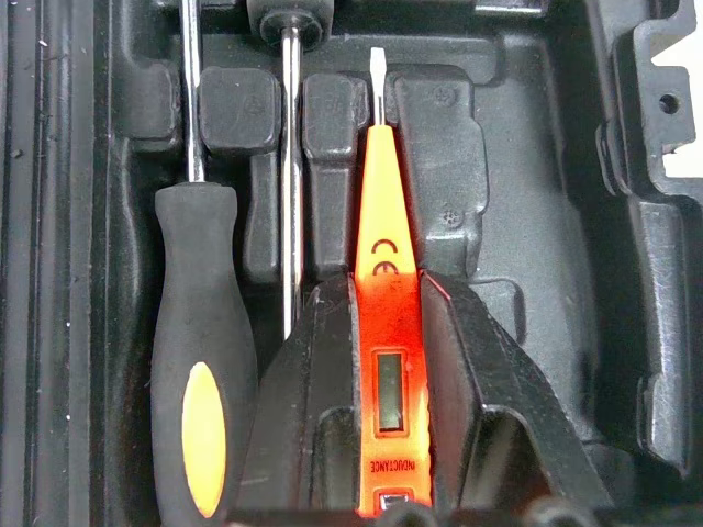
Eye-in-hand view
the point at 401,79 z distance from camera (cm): 10.4
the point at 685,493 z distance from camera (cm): 10.3
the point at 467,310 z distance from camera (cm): 8.1
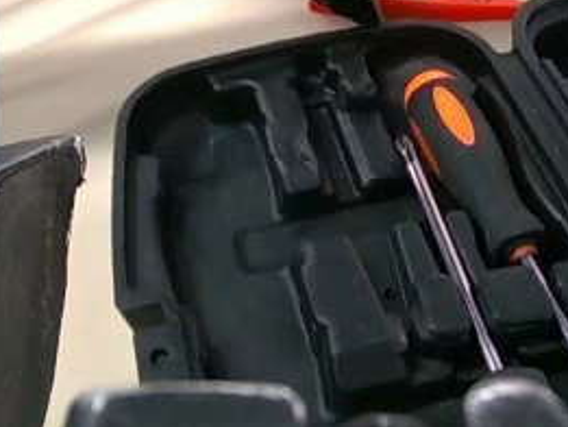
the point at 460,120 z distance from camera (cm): 29.1
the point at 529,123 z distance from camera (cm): 28.5
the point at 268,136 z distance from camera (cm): 30.0
